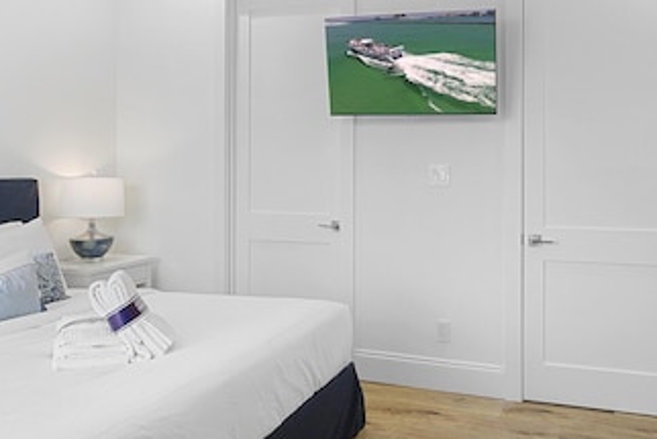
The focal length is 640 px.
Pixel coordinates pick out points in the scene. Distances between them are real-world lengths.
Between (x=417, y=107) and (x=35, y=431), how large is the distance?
2374mm

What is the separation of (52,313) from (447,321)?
6.31 feet

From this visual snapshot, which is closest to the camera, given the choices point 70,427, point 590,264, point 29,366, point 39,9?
point 70,427

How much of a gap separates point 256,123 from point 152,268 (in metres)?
1.14

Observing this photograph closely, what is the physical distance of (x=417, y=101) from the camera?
3.38 metres

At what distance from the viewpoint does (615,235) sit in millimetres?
3092

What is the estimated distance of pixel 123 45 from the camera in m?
4.31

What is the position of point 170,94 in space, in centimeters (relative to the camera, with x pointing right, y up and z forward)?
(-99, 80, 418)

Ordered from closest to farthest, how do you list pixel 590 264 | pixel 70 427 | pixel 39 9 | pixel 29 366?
pixel 70 427, pixel 29 366, pixel 590 264, pixel 39 9

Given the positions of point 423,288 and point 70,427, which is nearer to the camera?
point 70,427

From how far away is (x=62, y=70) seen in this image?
398cm

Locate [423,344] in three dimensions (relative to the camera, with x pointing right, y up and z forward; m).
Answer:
(0.54, -0.69, 3.59)

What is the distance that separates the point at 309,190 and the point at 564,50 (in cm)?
166

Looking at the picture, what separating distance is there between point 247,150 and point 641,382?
2572mm

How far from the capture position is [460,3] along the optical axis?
3329mm

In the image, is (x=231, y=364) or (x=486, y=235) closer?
(x=231, y=364)

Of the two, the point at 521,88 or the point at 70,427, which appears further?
the point at 521,88

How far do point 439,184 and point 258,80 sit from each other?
133 centimetres

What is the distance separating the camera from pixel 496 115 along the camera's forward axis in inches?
130

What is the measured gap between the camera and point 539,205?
3.25 metres

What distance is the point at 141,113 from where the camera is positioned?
4278 mm

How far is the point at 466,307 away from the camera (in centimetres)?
347

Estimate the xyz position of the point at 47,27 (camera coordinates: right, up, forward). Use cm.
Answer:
(-161, 113, 387)
